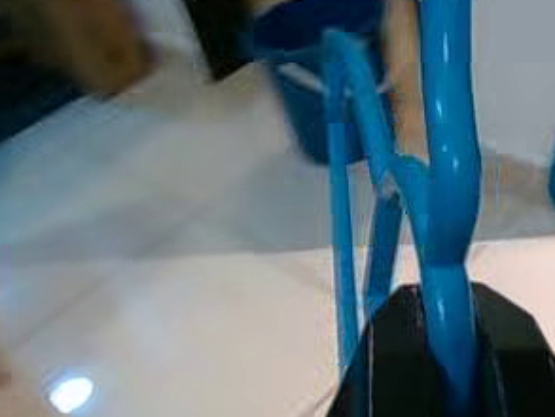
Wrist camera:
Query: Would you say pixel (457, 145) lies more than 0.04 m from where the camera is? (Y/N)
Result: Y.
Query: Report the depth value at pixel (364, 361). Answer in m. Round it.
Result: 0.08 m.
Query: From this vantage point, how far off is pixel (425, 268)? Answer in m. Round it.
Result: 0.09 m.
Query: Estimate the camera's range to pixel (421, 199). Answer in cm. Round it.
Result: 10 cm.
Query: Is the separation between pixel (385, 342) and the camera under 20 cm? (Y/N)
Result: Y.
